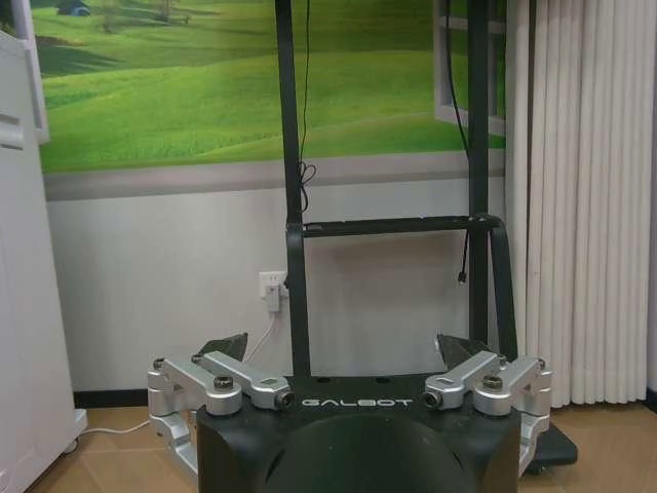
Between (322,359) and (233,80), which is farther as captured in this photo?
(322,359)

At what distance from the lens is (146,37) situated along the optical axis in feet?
3.887

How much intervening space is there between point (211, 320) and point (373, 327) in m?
0.525

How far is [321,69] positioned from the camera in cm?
119.6

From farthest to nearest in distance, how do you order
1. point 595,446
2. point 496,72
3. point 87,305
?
point 87,305, point 496,72, point 595,446

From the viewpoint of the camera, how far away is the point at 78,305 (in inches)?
51.21

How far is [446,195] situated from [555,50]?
1.542 feet

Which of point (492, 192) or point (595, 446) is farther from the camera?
point (492, 192)

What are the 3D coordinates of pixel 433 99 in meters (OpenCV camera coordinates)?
(0.333, -0.451, 1.210)

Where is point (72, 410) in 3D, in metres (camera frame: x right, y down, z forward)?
(-0.676, 0.437, 1.074)

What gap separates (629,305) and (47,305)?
5.148 ft

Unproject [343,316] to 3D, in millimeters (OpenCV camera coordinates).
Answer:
(65, 221, 1303)

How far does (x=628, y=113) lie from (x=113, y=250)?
60.79 inches

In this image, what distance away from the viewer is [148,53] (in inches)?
46.91

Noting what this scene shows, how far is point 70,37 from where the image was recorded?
1.184 meters

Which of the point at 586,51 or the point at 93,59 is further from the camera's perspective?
the point at 93,59

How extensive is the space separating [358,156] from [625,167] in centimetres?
73.4

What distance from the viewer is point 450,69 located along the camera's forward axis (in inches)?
47.13

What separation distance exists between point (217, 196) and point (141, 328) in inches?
19.86

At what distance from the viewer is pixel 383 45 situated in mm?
1188

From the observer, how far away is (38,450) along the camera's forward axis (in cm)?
93.7

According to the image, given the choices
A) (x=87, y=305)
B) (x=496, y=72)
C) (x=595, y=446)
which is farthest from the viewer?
(x=87, y=305)

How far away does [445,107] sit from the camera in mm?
1213
